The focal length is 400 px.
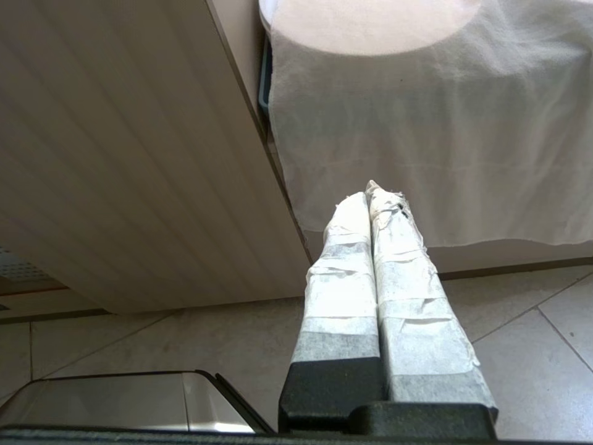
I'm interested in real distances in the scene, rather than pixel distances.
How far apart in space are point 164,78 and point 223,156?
10.2 centimetres

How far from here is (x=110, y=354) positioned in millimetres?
806

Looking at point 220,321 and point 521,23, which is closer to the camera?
point 521,23

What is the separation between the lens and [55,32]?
0.329 metres

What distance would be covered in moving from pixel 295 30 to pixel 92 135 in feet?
0.749

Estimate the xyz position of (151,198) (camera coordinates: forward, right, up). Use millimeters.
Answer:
(499, -175, 29)

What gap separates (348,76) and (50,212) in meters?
0.409

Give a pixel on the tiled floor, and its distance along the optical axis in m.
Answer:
[588,346], 0.599 m

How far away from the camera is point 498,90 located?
36.6cm

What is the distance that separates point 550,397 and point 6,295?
0.974 m

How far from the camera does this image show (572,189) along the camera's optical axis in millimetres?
459

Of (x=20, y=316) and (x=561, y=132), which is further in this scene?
(x=20, y=316)

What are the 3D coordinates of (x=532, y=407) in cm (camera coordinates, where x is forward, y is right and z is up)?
(57.3, 36.6, -28.8)

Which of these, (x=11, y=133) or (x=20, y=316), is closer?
(x=11, y=133)

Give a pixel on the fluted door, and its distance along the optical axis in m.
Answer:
(100,154), 0.440 m

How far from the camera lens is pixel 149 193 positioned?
493 millimetres

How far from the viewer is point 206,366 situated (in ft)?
2.440

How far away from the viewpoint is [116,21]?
1.046 ft

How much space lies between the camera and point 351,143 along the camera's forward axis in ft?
1.404

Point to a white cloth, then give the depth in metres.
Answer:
(495, 123), 0.393 metres
